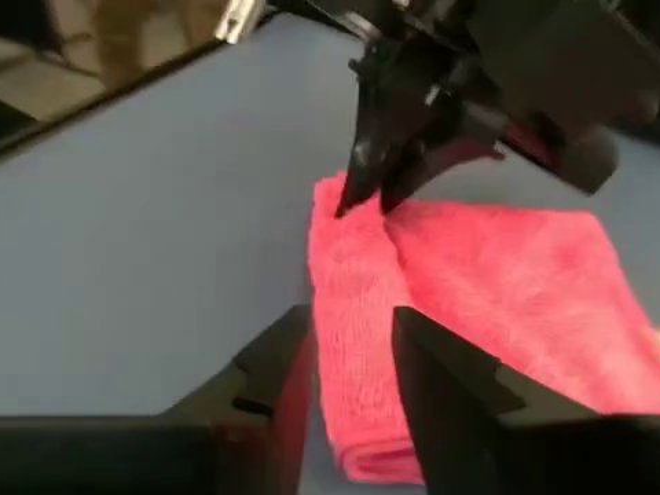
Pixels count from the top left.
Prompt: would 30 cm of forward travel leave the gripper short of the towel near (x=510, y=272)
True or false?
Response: False.

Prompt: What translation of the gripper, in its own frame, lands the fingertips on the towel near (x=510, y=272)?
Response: Right by 0.100 m / down by 0.040 m / forward by 0.123 m.

